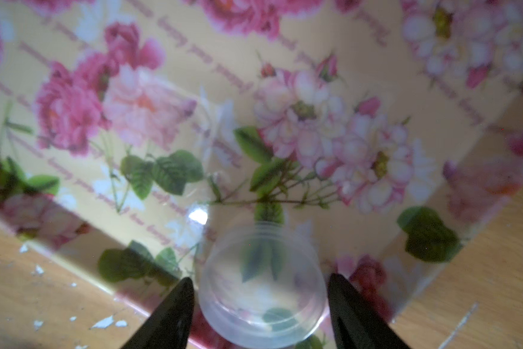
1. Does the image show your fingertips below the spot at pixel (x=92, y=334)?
No
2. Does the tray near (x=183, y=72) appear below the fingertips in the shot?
No
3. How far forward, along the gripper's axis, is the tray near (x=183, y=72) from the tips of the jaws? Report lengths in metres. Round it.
0.02 metres
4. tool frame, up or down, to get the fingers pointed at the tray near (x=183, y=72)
Up
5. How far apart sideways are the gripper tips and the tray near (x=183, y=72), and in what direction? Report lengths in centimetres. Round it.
Left by 3 centimetres
